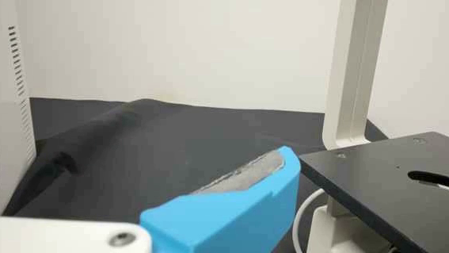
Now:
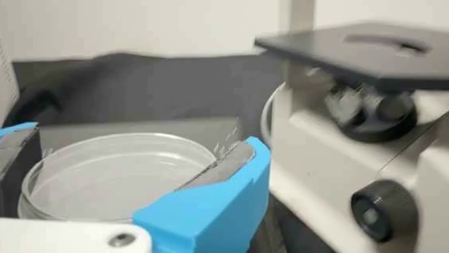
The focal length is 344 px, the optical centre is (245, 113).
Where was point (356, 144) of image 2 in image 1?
out of view
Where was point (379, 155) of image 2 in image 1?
out of view
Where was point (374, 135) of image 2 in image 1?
out of view
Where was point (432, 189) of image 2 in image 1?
out of view
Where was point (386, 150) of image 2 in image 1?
out of view
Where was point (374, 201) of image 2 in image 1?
out of view
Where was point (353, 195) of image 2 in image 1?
out of view
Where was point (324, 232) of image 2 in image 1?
out of view
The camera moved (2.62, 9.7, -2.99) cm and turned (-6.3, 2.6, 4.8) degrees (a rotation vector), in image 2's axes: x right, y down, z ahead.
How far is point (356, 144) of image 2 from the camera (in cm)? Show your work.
In image 1: out of view, so can't triangulate
Depth by eye ≈ 32.2 cm
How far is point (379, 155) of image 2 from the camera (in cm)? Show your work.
In image 1: out of view, so can't triangulate
Depth by eye ≈ 30.1 cm
